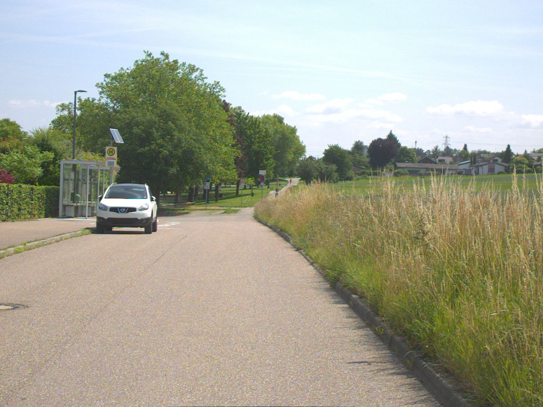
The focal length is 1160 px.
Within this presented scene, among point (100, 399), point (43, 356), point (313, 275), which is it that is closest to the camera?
point (100, 399)

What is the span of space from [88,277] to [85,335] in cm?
707

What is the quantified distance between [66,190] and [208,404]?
4596 centimetres

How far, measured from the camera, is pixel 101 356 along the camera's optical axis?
10.2 meters

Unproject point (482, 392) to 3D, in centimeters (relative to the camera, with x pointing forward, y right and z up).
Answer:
(730, 132, -118)

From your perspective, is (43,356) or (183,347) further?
(183,347)

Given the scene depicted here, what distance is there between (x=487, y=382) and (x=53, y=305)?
8074 millimetres

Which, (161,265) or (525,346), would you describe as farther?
(161,265)

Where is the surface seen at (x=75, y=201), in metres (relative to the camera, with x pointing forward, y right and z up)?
(51.10, -8.63, 0.06)

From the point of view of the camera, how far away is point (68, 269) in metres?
19.9

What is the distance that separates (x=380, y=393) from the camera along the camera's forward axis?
8554mm

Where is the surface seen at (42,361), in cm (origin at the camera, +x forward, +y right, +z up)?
(989, -196, -134)

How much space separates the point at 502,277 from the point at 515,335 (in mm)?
664

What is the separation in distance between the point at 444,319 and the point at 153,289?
8242mm

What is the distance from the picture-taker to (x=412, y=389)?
28.7 ft

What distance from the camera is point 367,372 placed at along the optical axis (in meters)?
9.56

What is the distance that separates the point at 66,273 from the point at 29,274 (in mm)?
660

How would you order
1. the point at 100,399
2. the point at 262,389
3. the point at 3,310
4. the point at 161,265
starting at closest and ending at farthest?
the point at 100,399 < the point at 262,389 < the point at 3,310 < the point at 161,265

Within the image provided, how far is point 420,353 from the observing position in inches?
383

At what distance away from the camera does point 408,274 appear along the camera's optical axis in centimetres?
1150

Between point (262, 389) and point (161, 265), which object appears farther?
point (161, 265)

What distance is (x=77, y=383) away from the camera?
8.81 metres

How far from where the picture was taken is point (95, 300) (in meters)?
15.0
